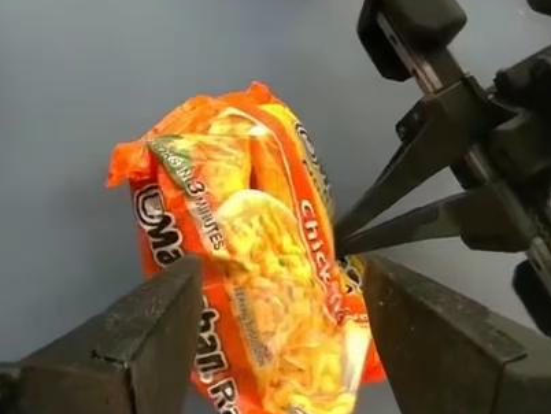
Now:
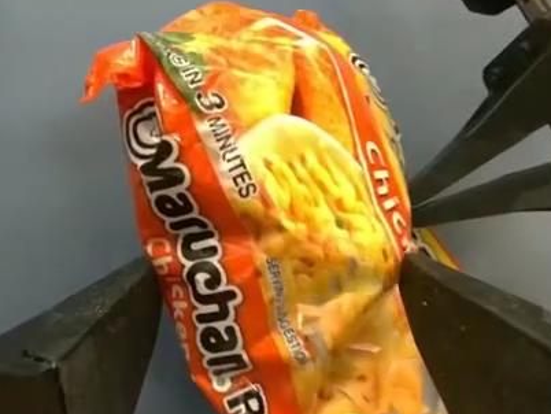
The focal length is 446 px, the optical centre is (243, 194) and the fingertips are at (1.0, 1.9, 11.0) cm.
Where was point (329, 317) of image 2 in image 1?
[279, 329]
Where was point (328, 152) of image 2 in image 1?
[276, 212]
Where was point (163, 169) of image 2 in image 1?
[164, 233]
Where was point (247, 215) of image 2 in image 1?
[219, 261]
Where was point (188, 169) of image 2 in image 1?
[181, 232]
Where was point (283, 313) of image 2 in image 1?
[248, 327]
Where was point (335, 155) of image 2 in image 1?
[280, 213]
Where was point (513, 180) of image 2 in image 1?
[412, 217]
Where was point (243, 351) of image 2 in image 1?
[221, 353]
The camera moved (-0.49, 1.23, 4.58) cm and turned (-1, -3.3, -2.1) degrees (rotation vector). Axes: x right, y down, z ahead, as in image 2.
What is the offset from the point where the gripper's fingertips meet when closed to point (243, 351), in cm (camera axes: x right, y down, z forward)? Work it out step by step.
In image 1: (221, 353)
Lens distortion: small
Corrected for the turn = (221, 353) rotated by (1, 3.3, 2.1) degrees = (241, 344)
Parallax in y = 344 − 351 = -7 px, too small to triangulate
Estimated depth ≈ 9.7 cm
Right of the camera = (x − centre x) × depth ÷ focal length = (243 − 243) × 9.7 ÷ 446 = 0.0 cm
Down from the camera = (y − centre y) × depth ÷ focal length = (351 − 194) × 9.7 ÷ 446 = 3.4 cm
From the fingertips = (right, down, depth) − fingertips = (0.0, 3.4, 9.7) − (1.0, 1.9, 11.0) = (-1.0, 1.5, -1.3) cm
Between the fingers? yes
